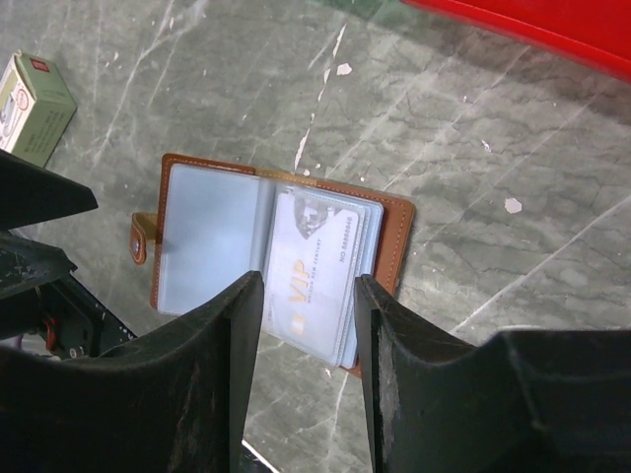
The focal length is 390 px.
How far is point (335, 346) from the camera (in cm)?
22.0
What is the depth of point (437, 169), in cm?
19.1
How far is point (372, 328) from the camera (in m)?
0.09
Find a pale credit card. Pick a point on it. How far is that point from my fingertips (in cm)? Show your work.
Where the fingertips would meet: pixel (314, 277), depth ≈ 14.9 cm
Pale credit card: pixel (312, 260), depth ≈ 22.2 cm
Ahead = object depth − fingertip depth = 22.2 − 14.9 = 7.3 cm
Right of the fingertips ≈ -0.3 cm
Down from the fingertips ≈ -0.1 cm
Distance = √(ahead² + right² + down²) = √(7.3² + (-0.3)² + (-0.1)²) = 7.3 cm
